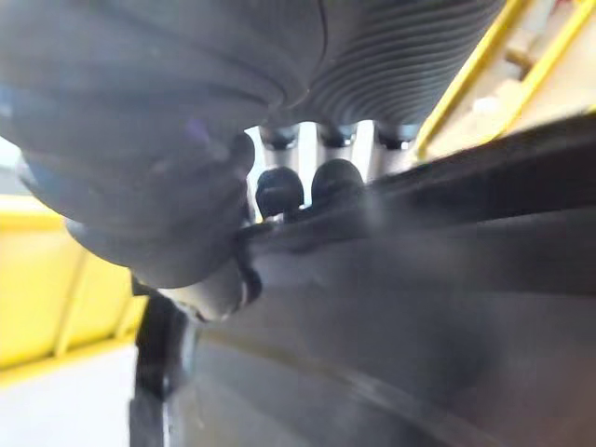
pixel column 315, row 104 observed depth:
8 centimeters.
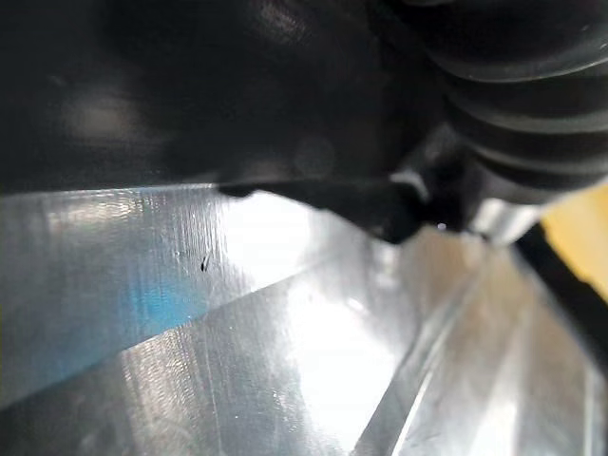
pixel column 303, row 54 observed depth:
6 centimeters.
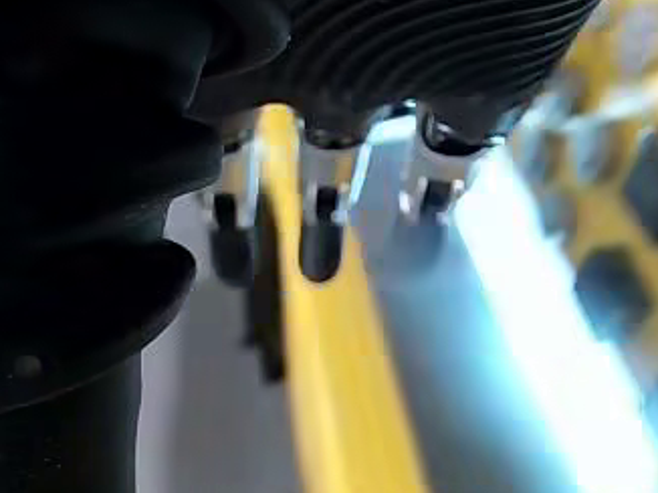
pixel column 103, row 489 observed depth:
7 centimeters.
